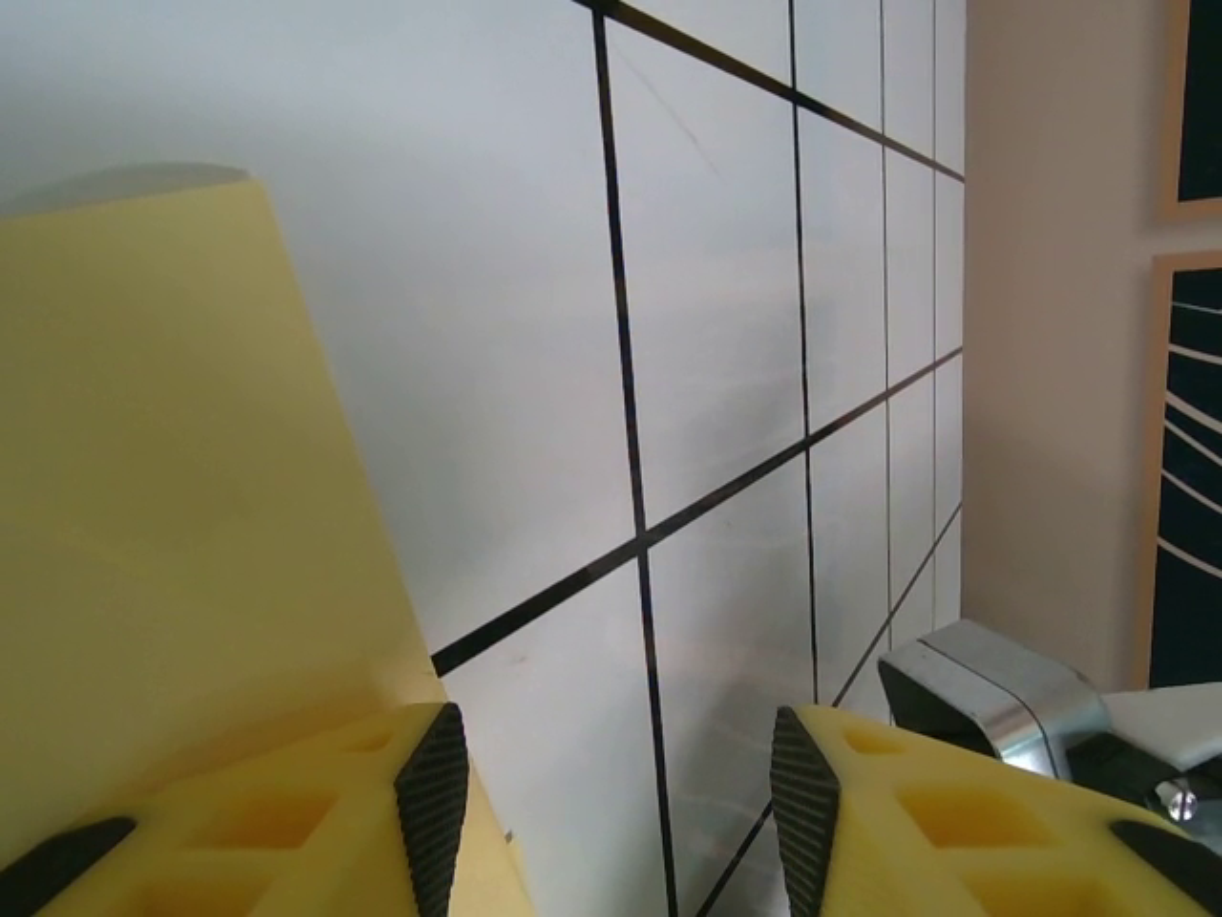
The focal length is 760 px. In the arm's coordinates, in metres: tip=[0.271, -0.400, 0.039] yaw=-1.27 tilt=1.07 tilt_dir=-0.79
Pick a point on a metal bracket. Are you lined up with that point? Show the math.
Metal bracket: pixel (993, 688)
Spot straight below the gripper: (447, 694)
Gap right in the image ≈ 0.078 m
Gap up in the image ≈ -0.011 m
Image right, in the arm's axes = (cos(yaw), sin(yaw)) = (cos(-1.27), sin(-1.27)) = (0.296, -0.955)
Image up, in the arm's axes = (-sin(yaw), cos(yaw)) = (0.955, 0.296)
Move = gap right × image right + gap up × image up = 0.078 × (0.296, -0.955) + (-0.011) × (0.955, 0.296) = (0.013, -0.078) m
New position = tip + move = (0.271, -0.400) + (0.013, -0.078) = (0.284, -0.478) m
Length of the move = √(0.013² + (-0.078)²) = 0.079 m
Lined up (within 0.02 m)? 0.079 ≥ 0.02, so no
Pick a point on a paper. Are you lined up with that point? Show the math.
Paper: pixel (172, 476)
Spot straight below the gripper: (447, 694)
Gap right in the image ≈ -0.040 m
Gap up in the image ≈ 0.033 m
Image right, in the arm's axes = (cos(yaw), sin(yaw)) = (cos(-1.27), sin(-1.27)) = (0.296, -0.955)
Image up, in the arm's axes = (-sin(yaw), cos(yaw)) = (0.955, 0.296)
Move = gap right × image right + gap up × image up = -0.040 × (0.296, -0.955) + 0.033 × (0.955, 0.296) = (0.020, 0.048) m
New position = tip + move = (0.271, -0.400) + (0.020, 0.048) = (0.291, -0.352) m
Length of the move = √(0.020² + 0.048²) = 0.052 m
Lined up (within 0.02 m)? 0.052 ≥ 0.02, so no
